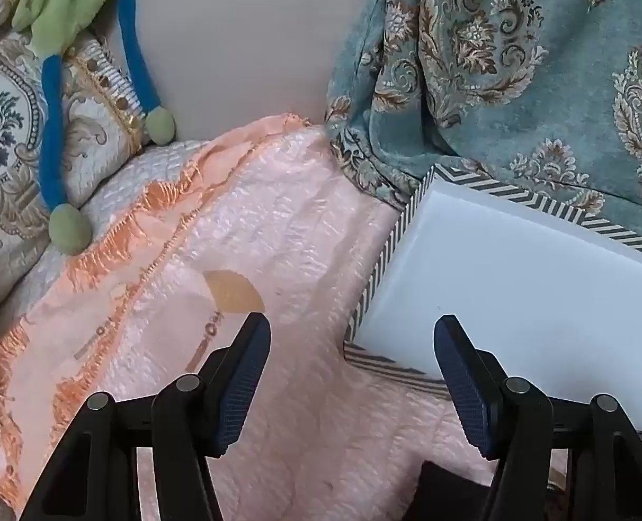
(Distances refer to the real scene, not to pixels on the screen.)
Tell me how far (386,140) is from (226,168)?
0.204 m

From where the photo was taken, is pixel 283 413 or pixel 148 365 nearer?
pixel 283 413

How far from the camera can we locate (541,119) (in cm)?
29.9

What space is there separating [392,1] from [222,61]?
0.303 meters

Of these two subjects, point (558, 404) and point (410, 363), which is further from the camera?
point (410, 363)

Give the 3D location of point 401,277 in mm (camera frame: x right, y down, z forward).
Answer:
(67, 14, 269)

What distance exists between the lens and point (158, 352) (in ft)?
0.788

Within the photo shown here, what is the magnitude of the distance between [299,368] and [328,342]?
2.8 cm

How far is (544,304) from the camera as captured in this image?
23.4 centimetres

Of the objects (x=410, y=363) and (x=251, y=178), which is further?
(x=251, y=178)

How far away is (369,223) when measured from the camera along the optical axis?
1.061ft

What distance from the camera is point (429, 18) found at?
0.257 metres

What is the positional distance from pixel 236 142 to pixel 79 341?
331mm

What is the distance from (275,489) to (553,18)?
1.584ft

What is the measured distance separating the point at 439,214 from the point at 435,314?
0.113 metres

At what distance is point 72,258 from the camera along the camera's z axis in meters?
0.304

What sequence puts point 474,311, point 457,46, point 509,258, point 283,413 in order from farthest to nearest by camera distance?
point 457,46
point 509,258
point 474,311
point 283,413

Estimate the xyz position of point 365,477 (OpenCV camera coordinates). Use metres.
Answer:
(0.024, 0.134, 0.168)

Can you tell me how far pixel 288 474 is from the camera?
0.159 meters

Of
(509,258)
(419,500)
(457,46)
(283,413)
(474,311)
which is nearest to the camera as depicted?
(419,500)

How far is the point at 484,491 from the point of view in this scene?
12.9cm

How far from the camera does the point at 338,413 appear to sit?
0.627 ft

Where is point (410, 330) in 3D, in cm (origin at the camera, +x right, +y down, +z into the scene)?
(6.6, 5.3, 23.6)
